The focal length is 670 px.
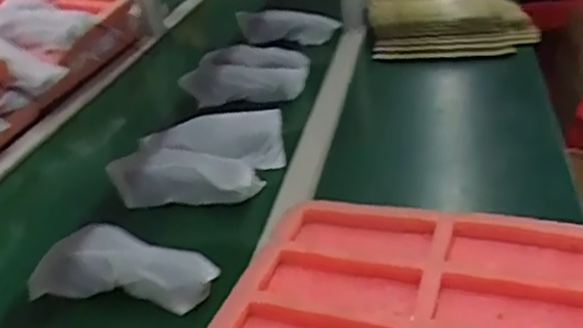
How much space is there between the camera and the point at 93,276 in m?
0.639

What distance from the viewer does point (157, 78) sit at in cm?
137.7

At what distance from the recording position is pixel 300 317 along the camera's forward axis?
1.874ft

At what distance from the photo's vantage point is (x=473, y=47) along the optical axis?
1.202 metres

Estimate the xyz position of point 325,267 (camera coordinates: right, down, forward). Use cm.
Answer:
(3.2, 9.8, 63.4)

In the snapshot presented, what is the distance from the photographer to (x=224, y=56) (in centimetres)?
110.0

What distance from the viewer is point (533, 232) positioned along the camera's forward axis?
643 millimetres

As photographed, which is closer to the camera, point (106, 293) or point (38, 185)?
point (106, 293)

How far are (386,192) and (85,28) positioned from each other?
28.72 inches

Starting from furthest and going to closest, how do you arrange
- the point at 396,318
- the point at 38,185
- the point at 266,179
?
the point at 38,185 → the point at 266,179 → the point at 396,318

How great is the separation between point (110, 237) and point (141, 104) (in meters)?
0.741

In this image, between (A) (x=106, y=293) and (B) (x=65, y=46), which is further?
(B) (x=65, y=46)

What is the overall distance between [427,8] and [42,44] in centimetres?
70.0

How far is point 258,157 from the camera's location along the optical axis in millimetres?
872

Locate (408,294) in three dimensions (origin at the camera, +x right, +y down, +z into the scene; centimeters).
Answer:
(10.5, 11.8, 60.8)

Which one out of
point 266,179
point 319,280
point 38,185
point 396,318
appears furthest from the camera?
point 38,185

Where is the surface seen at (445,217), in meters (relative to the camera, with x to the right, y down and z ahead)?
(0.152, 0.053, 0.671)

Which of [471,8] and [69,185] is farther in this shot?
[471,8]

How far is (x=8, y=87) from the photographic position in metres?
1.028

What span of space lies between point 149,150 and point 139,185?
0.204 feet

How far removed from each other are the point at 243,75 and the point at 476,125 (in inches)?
14.07

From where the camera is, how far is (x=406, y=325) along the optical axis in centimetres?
54.6

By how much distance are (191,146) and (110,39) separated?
0.466 metres
